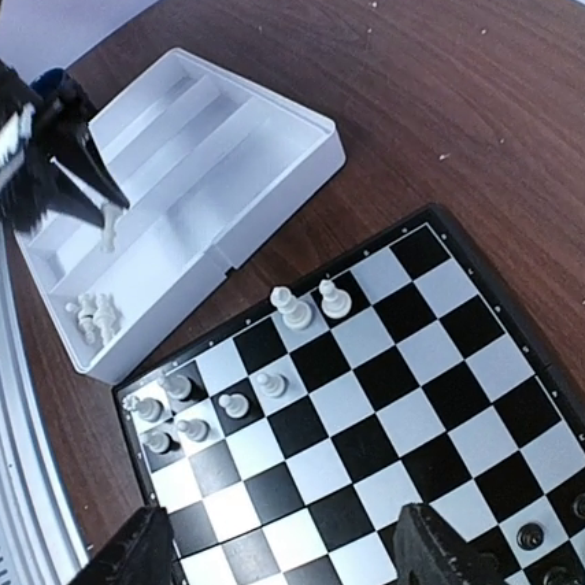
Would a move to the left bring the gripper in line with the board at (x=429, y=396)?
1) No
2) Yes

1

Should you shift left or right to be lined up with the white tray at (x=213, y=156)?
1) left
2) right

1

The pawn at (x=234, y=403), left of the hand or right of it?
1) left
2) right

1

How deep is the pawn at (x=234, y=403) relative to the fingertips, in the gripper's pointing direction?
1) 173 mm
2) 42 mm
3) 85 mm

1

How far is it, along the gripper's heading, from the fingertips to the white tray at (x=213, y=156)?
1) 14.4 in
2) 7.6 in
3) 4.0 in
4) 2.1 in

1

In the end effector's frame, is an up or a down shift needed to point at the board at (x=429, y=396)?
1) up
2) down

2

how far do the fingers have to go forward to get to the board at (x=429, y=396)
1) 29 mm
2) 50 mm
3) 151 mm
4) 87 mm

3

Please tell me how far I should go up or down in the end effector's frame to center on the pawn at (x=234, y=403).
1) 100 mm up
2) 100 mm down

2

